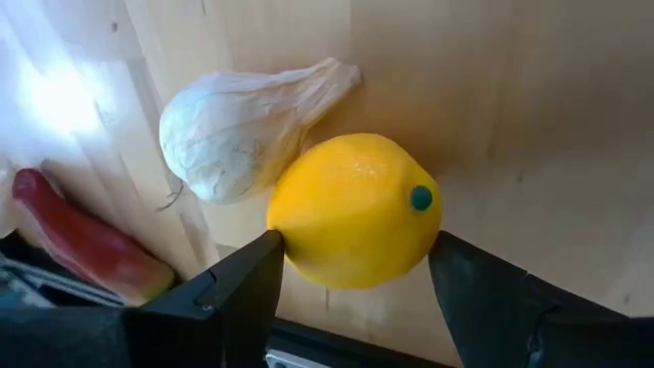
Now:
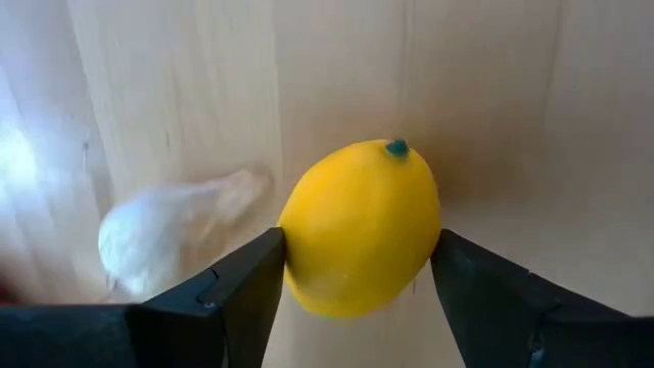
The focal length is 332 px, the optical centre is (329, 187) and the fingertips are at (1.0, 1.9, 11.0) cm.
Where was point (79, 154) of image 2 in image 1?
[109, 38]
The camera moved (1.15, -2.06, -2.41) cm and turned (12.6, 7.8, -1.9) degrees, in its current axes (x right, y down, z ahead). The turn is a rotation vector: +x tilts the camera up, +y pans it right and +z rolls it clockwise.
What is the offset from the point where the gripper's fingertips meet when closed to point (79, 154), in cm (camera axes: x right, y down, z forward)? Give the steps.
In image 1: (109, 38)
Lens distortion: small
With the camera's turn undone = (109, 38) rotated by (-12.6, -7.8, 1.9) degrees = (62, 101)
Parallax in y = 101 - 154 = -53 px
Pixels from centre = 101 - 187 = -86 px
Depth = (focal length · move down - pixels from centre · move ahead) / parallax = (332 · (-2.06) - (-86) · (-2.41)) / (-53) = (-683.92 - 207.26) / (-53) = -891.18 / (-53) = 16.8 cm
Right of the camera ≈ -12.9 cm
Down from the camera ≈ -1.7 cm
Offset = (right, down, depth) - fingertips = (-12.9, -1.7, 16.8) - (1.0, 1.9, 11.0) = (-13.9, -3.6, 5.8) cm
Between the fingers? no
